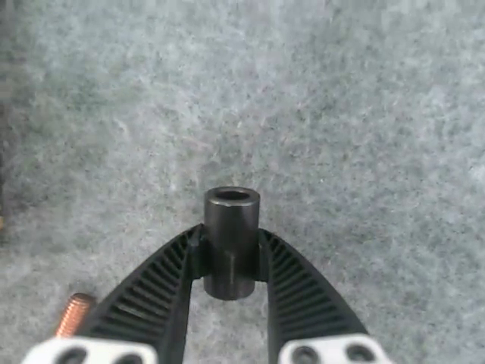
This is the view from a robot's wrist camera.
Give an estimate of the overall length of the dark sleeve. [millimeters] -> ~40 mm.
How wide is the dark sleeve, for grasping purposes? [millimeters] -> ~17 mm.
